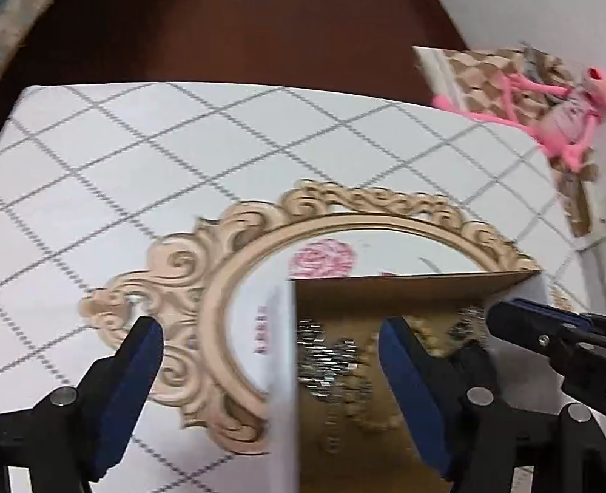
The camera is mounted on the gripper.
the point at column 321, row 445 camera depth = 21 cm
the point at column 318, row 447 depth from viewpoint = 21 cm
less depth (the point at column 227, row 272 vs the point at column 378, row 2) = the point at column 227, row 272
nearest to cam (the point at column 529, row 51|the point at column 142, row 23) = the point at column 529, row 51
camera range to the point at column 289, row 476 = 14 cm
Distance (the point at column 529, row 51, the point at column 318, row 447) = 98 cm
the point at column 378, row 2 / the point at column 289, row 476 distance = 149 cm
